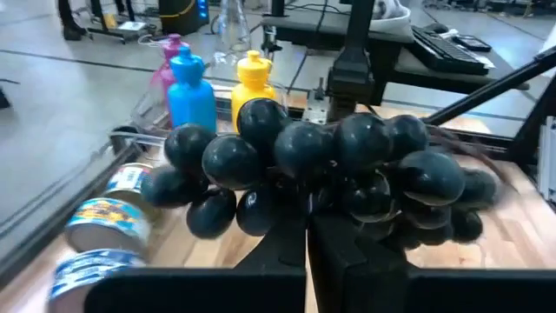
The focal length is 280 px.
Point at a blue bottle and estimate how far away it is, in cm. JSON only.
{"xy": [192, 100], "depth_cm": 43.3}
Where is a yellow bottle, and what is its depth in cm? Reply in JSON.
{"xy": [254, 88], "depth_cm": 43.3}
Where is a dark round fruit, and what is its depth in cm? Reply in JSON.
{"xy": [232, 168], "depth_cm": 10.6}
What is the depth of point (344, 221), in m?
0.08
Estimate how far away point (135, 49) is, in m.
3.73
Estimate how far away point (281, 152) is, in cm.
10.3
